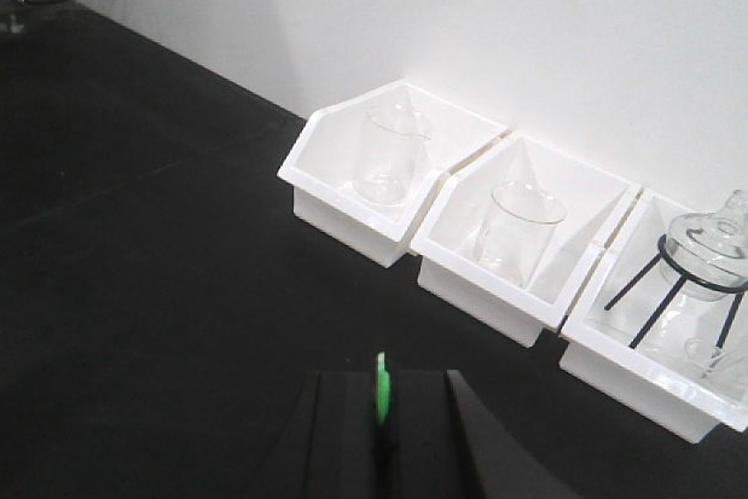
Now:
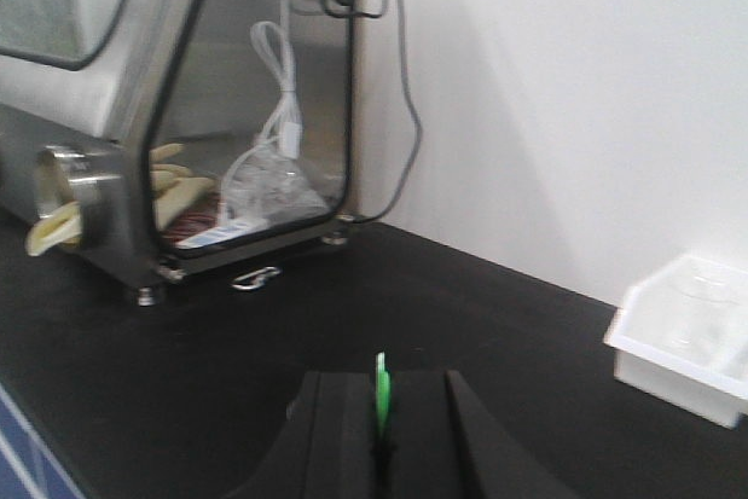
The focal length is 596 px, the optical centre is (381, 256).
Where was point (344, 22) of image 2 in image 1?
out of view
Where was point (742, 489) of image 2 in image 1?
[371, 334]
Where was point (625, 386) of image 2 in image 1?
[305, 223]
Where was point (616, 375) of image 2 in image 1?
[296, 211]
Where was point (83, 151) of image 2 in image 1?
out of view
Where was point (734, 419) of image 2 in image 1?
[393, 261]
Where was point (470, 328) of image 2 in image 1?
[147, 150]
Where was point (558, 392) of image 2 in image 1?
[220, 228]
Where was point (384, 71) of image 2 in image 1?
out of view
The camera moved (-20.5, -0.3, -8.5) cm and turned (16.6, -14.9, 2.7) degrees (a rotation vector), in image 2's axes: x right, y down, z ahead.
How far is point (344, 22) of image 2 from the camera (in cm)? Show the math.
Match in image 1: out of view, so can't triangulate
Depth by eye ≈ 96.4 cm
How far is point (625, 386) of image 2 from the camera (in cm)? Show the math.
Match in image 1: (305, 223)
Lens distortion: small
Without the rotation = (305, 223) rotated by (-16.6, 14.9, -2.7) degrees = (465, 399)
Shift in x = 465 − 625 = -160 px
Pixels from centre = 465 − 381 = 84 px
Depth = (focal length × move right − pixels from centre × move ahead) ÷ shift = (596 × (-20.5) − 84 × (-8.5)) ÷ (-160) = (-12218 − (-714)) ÷ (-160) = -11504 ÷ (-160) = 71.9 cm
